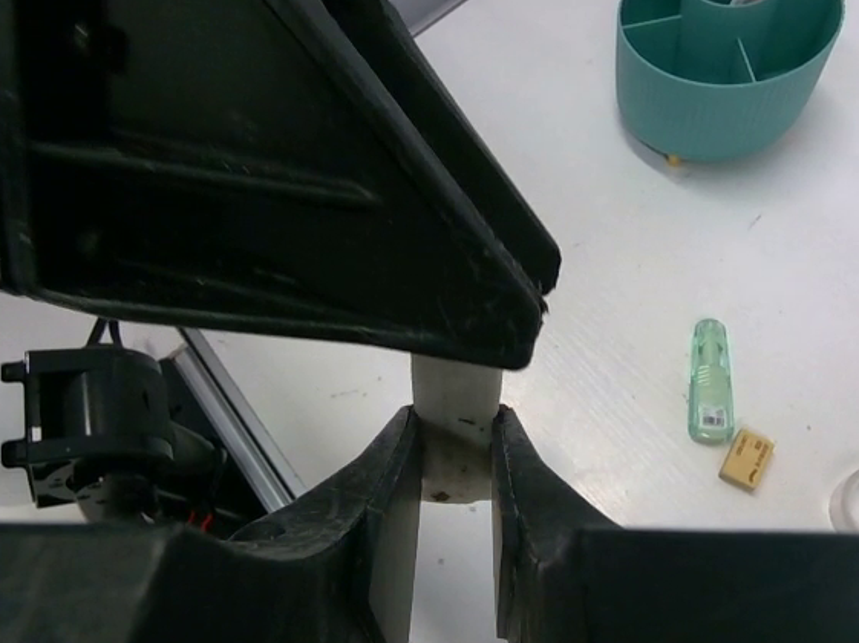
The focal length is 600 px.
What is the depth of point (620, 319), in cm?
43.4
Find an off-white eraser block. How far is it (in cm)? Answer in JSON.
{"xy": [460, 412], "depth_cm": 13.3}
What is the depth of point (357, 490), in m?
0.092
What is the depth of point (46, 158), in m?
0.088
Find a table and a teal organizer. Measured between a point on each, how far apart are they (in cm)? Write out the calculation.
Table: at (835, 290), depth ≈ 41.7 cm
Teal organizer: at (728, 91), depth ≈ 38.8 cm
Gap across the image ≈ 15.4 cm
Depth gap = 41.7 - 38.8 = 2.9 cm
Total distance = √(gap across the image² + depth gap²) = √(15.4² + 2.9²) = 15.7 cm
